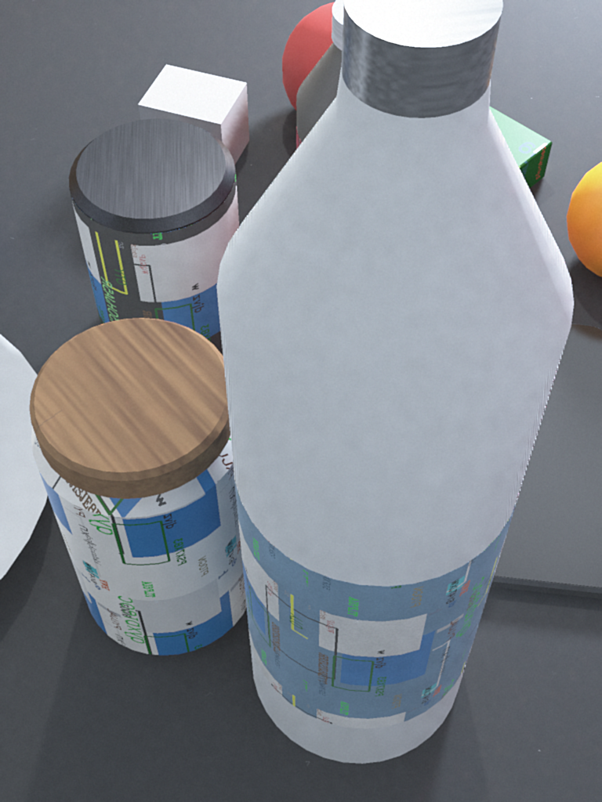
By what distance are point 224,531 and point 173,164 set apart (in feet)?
0.576

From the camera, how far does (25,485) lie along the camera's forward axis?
48.1cm

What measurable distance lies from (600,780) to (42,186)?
437 millimetres

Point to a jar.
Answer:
[143,481]

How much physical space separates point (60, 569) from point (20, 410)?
0.081 m

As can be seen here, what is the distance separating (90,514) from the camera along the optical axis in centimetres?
35.8

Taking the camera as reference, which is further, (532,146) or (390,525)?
(532,146)

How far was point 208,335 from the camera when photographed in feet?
1.703

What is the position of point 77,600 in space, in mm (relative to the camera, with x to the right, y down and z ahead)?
(-98, 87, 468)

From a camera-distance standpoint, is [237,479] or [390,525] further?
[237,479]

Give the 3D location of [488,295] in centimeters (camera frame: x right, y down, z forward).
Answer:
(4.0, -2.3, 23.0)

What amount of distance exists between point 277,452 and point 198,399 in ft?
0.324

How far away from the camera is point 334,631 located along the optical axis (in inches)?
12.98

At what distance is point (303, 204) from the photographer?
23.0cm

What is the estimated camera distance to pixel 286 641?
0.355 metres

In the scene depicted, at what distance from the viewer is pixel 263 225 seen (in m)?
0.245

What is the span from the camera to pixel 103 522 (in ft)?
1.181

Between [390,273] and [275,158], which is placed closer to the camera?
[390,273]
